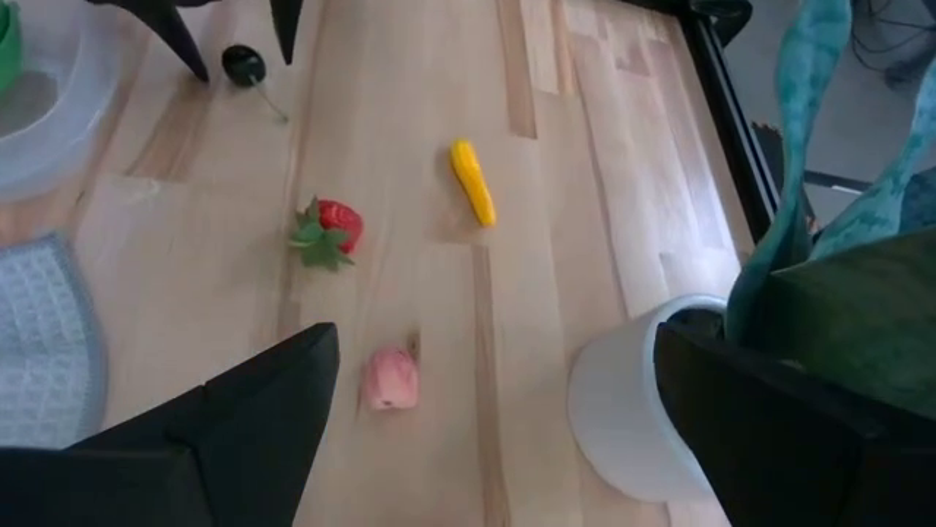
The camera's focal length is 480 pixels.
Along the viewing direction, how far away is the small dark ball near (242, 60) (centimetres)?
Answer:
Around 28.8 centimetres.
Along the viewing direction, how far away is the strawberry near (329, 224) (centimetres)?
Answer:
Around 24.7 centimetres.
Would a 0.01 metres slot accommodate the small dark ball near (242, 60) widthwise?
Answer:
No.
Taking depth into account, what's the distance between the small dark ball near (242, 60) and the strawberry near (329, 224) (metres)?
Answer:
Around 0.129 metres.
